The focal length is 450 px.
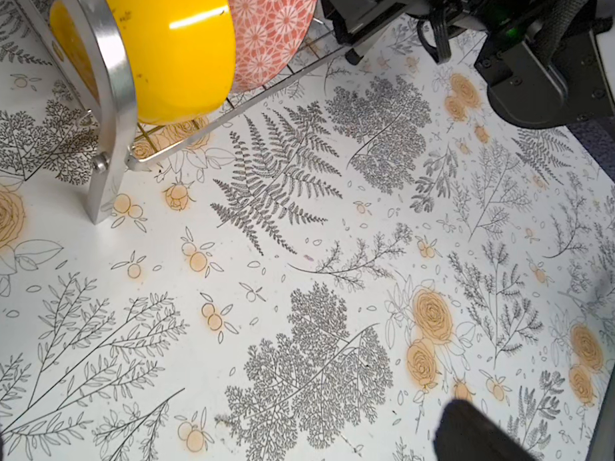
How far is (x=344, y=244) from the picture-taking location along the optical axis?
369 mm

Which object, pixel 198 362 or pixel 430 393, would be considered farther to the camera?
pixel 430 393

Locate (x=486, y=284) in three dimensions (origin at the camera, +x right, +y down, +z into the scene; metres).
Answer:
(0.151, 0.041, 0.447)

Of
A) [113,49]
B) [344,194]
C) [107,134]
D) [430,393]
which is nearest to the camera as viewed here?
[113,49]

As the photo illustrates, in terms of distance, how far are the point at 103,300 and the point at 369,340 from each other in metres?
0.191

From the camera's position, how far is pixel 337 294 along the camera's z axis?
0.349 m

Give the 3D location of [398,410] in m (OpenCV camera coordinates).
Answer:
(0.057, 0.112, 0.344)

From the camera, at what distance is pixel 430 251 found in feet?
1.385

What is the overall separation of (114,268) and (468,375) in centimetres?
28.0

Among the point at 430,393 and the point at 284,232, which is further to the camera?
the point at 430,393

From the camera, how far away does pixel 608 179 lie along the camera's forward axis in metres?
0.658

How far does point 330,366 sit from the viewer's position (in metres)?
0.324

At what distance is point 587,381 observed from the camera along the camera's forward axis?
47.0cm

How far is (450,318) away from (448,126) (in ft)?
0.670

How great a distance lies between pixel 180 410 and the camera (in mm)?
257

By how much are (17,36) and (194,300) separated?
21.1 cm

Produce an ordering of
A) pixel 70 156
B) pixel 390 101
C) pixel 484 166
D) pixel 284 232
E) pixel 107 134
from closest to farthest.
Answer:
pixel 107 134, pixel 70 156, pixel 284 232, pixel 390 101, pixel 484 166

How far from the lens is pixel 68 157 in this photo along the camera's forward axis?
262 millimetres

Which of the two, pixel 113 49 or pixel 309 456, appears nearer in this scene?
pixel 113 49

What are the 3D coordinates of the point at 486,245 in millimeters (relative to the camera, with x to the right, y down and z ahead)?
(159, 9, 468)

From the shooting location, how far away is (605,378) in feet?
1.603

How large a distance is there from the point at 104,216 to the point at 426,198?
29.8 centimetres
